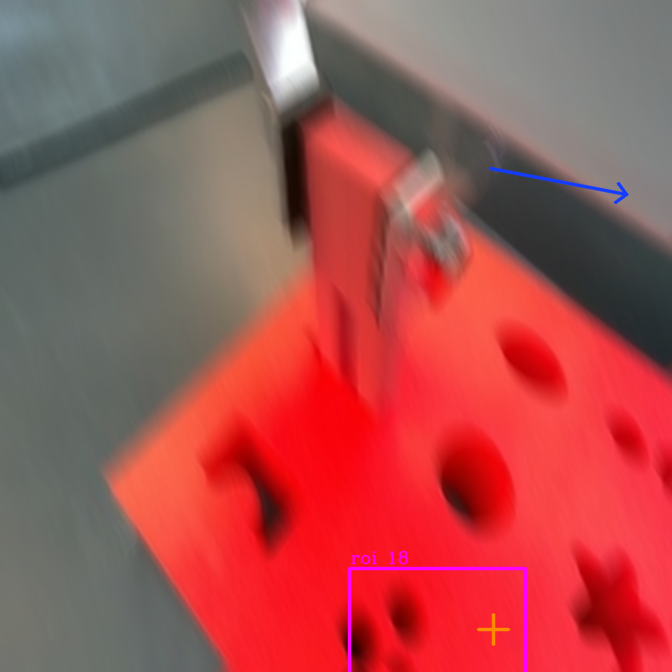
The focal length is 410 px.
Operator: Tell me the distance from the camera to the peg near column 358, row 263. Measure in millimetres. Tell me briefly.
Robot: Roughly 141 millimetres from the viewpoint.
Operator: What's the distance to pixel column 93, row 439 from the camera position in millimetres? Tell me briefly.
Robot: About 236 millimetres.
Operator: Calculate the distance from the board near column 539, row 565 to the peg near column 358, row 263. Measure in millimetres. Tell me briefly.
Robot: It's about 127 millimetres.
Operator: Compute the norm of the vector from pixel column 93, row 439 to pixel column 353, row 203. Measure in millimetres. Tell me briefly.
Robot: Roughly 196 millimetres.
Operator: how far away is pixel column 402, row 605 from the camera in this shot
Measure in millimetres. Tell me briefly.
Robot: It's about 171 millimetres away.
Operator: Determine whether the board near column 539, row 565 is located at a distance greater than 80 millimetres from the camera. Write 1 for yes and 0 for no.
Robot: 1
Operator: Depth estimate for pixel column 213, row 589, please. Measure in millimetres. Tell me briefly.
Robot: 160 millimetres, roughly.
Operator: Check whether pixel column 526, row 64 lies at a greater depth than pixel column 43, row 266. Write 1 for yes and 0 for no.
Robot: 0
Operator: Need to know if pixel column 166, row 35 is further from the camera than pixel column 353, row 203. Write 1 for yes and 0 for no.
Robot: 1
